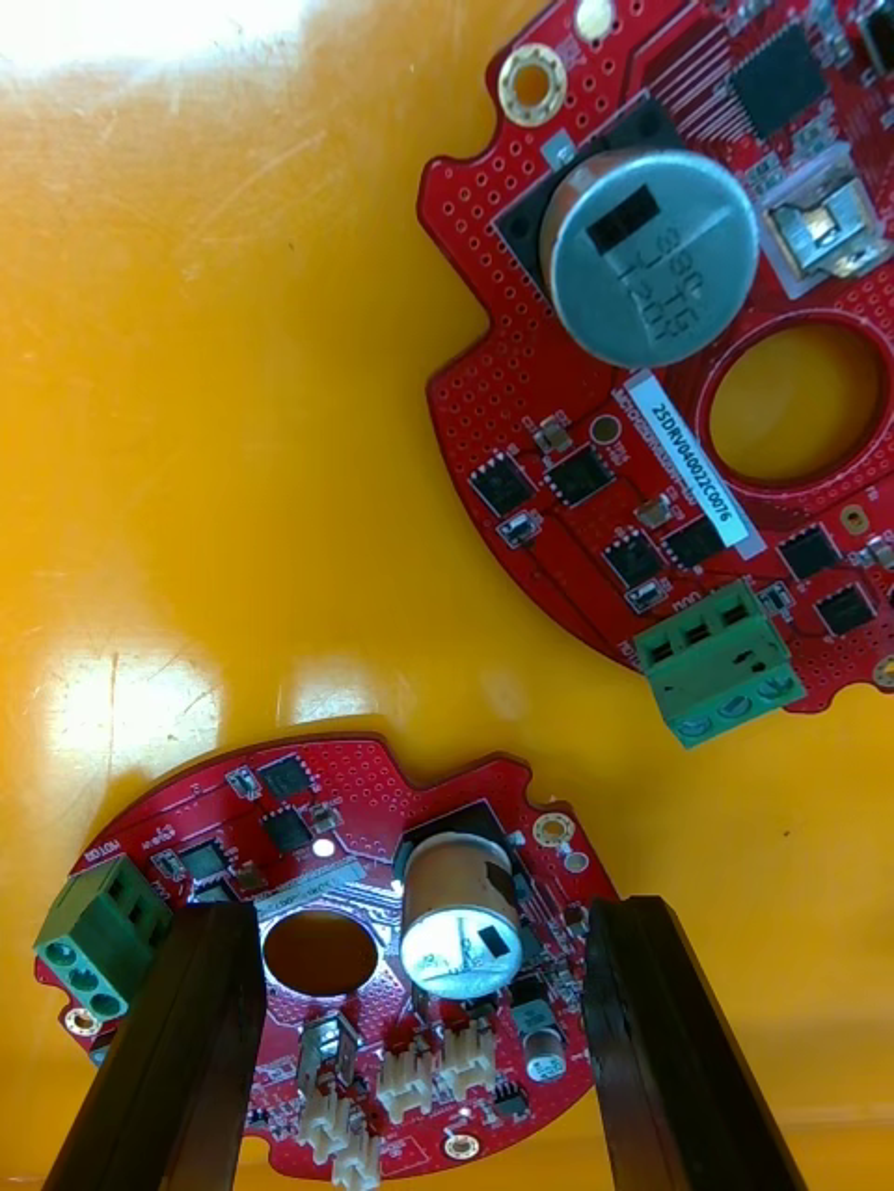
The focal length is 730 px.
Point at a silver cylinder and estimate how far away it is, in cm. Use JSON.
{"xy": [652, 257], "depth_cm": 5.6}
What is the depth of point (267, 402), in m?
0.08
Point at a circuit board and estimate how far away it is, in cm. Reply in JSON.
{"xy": [287, 829], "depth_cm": 10.7}
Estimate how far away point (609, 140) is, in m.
0.07
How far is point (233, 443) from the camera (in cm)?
8.4
